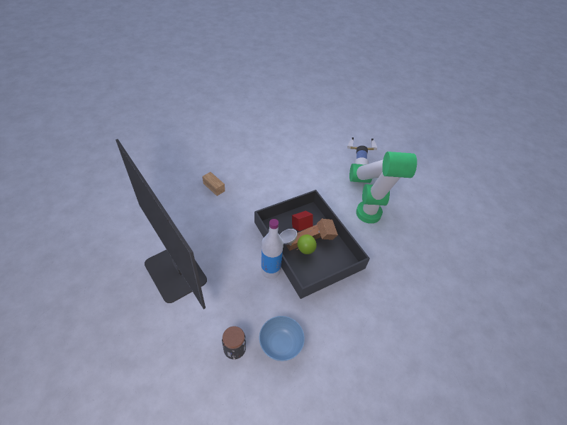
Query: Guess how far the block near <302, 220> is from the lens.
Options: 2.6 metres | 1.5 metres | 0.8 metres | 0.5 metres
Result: 1.5 metres
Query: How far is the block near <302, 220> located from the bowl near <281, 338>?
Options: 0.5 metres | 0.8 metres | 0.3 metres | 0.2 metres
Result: 0.5 metres
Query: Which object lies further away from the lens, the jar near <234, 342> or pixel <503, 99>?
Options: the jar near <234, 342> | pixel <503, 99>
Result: pixel <503, 99>
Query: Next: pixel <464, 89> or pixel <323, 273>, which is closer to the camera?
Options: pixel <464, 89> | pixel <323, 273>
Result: pixel <323, 273>
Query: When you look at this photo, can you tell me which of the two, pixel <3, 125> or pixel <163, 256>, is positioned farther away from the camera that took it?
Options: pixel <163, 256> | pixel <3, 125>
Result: pixel <3, 125>
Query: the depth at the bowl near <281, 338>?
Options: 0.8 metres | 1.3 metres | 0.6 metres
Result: 1.3 metres
